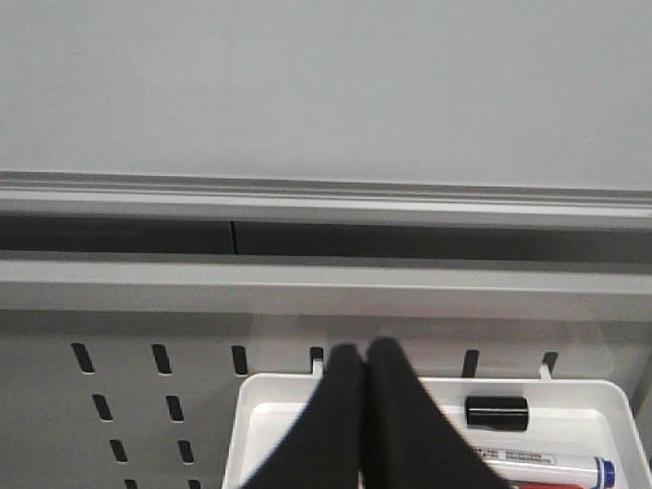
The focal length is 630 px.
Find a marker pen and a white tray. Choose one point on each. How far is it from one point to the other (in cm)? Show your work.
Marker pen: pixel (519, 466), depth ≈ 30.6 cm
White tray: pixel (580, 417), depth ≈ 33.2 cm
Offset across the image ≈ 4.1 cm
Depth offset = 33.2 − 30.6 = 2.6 cm
Straight-line distance = √(offset across the image² + depth offset²) = √(4.1² + 2.6²) = 4.9 cm
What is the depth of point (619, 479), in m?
0.31
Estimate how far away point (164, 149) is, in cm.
25.0
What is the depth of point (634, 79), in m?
0.24
